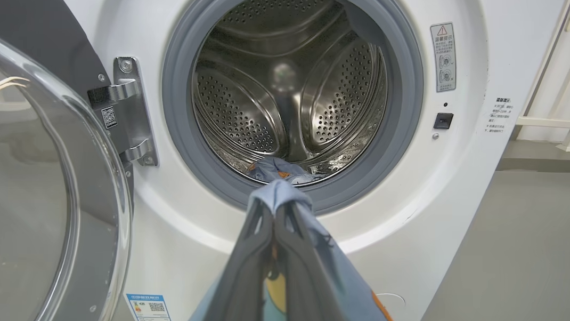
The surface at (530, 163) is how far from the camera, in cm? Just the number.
119.6
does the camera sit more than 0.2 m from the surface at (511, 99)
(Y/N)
Y
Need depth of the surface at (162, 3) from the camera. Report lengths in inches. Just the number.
10.6
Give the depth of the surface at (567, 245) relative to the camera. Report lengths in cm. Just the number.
79.3
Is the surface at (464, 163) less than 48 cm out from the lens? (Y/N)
Y
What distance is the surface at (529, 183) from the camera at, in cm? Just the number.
112.5
